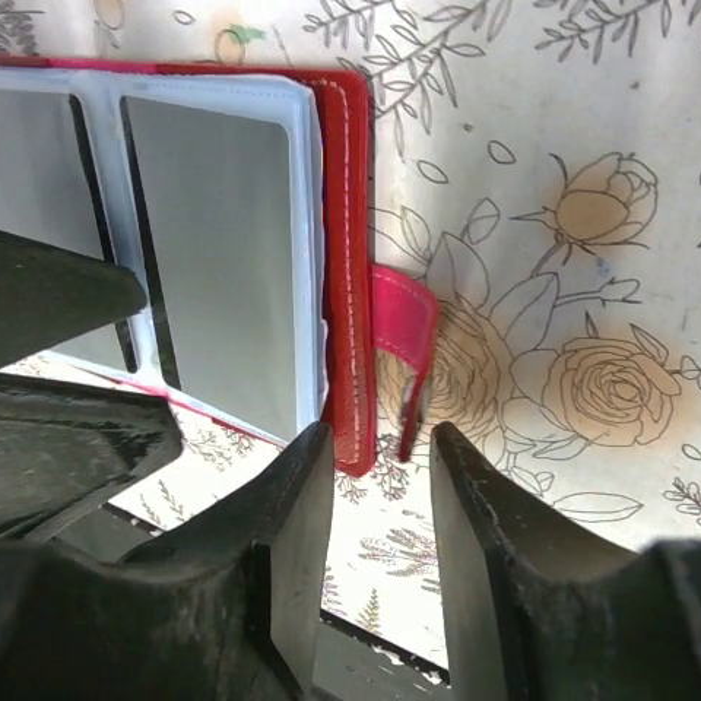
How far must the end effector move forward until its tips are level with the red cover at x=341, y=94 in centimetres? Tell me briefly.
4.4 cm in the pointing direction.
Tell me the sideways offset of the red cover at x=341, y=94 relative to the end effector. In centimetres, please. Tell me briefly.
For the red cover at x=341, y=94: 0.8 cm to the left.
